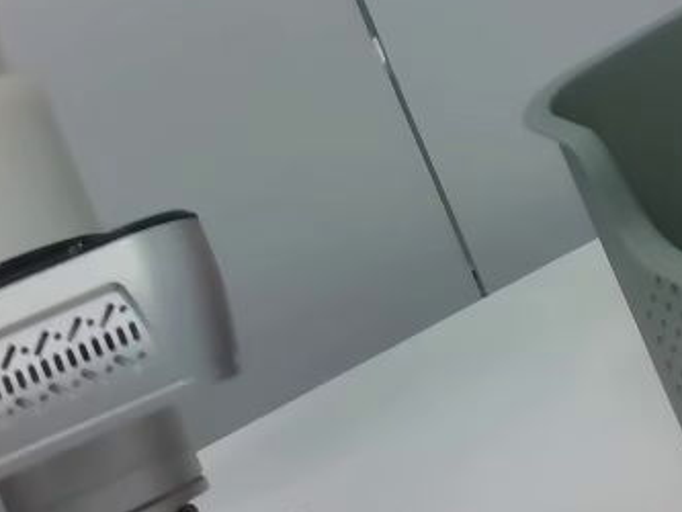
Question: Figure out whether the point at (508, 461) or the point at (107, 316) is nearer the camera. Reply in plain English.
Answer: The point at (107, 316) is closest.

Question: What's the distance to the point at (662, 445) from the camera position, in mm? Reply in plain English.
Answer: Maybe 567 millimeters.

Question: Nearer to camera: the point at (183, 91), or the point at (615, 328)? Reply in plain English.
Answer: It's the point at (615, 328).

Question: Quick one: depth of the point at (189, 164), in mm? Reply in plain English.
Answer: Roughly 834 millimeters from the viewpoint.

